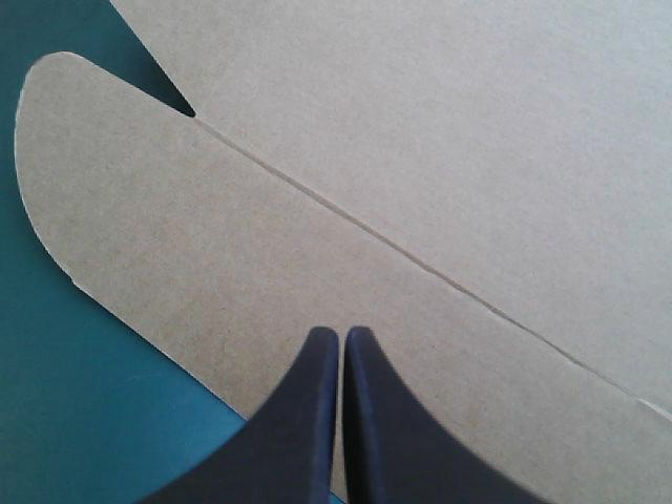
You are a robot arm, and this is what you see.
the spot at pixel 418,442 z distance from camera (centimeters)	7.4
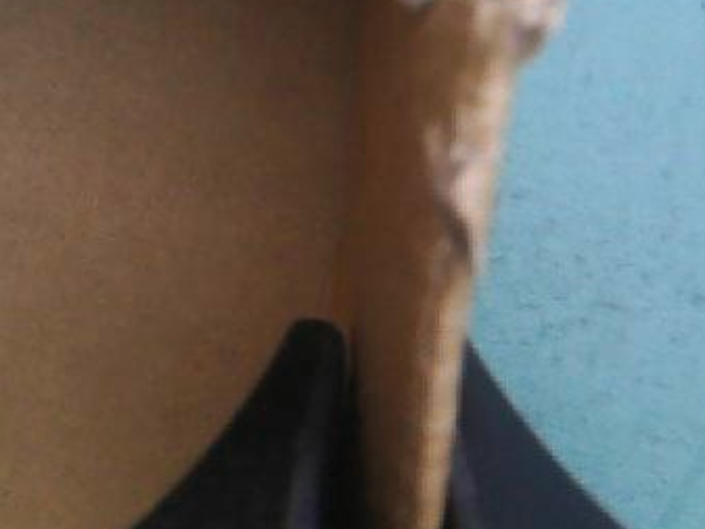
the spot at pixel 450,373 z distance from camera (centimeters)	10.3
